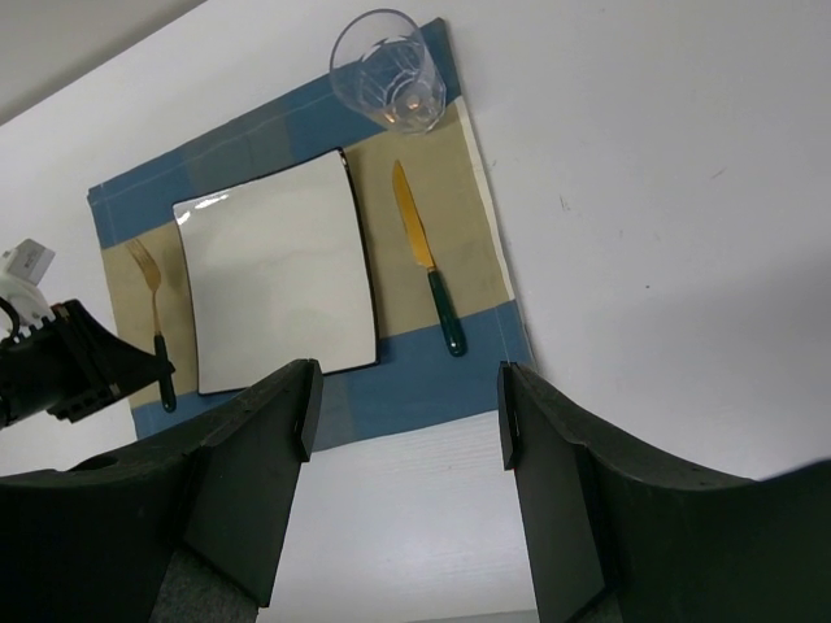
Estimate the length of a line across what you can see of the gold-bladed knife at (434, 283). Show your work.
True size ≈ 18.9 cm
Edges: (393, 169), (460, 355)
Size in the image = √((460 − 393)² + (355 − 169)²) = 198 px
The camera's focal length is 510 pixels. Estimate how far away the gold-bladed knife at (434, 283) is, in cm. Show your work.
Distance = focal length × true size ÷ size in the image = 510 × 18.9 ÷ 198 = 48.7 cm
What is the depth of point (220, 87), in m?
0.563
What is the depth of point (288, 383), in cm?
12.7
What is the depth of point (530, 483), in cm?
11.3
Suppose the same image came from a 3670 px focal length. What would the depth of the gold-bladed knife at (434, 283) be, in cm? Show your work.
Distance = focal length × true size ÷ size in the image = 3670 × 18.9 ÷ 198 = 350.3 cm
